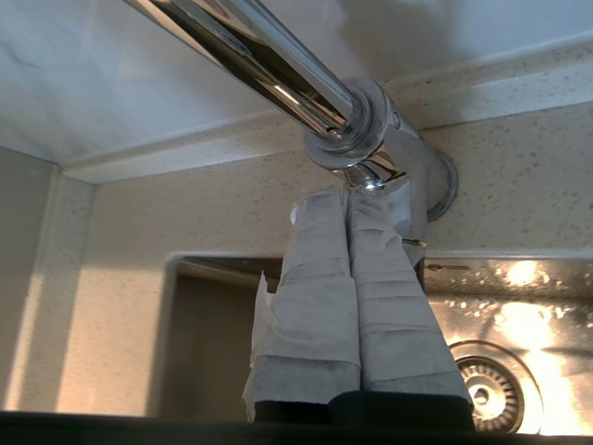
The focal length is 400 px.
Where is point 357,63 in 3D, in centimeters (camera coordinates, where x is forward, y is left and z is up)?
(23.2, -3.6, 9.3)

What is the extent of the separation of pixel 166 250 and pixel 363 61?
0.277 metres

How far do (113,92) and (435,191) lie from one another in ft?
0.788

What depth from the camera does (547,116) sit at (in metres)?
0.235

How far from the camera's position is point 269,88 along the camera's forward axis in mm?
138

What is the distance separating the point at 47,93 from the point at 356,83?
0.840ft

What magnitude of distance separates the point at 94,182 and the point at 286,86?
44.1 centimetres

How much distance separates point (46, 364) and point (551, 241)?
0.518 metres

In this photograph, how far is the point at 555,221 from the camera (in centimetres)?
22.4

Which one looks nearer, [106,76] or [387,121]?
[387,121]

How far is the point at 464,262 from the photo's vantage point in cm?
26.2

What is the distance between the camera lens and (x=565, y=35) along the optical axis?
0.195 meters

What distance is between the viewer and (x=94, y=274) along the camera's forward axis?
47.4 centimetres

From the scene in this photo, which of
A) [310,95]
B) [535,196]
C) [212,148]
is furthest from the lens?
[212,148]

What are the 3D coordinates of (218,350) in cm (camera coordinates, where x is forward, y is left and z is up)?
(44.8, 8.8, -14.5)

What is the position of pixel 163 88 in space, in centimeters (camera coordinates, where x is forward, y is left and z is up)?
(28.3, 9.5, 9.5)

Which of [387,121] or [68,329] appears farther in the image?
[68,329]

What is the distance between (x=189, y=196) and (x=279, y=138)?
132mm

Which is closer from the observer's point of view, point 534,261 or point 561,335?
point 534,261

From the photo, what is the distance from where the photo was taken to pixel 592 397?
361 mm

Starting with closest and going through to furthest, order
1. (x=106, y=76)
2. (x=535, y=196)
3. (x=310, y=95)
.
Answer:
(x=310, y=95) < (x=535, y=196) < (x=106, y=76)

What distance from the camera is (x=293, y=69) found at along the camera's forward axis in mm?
134

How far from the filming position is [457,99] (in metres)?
0.240
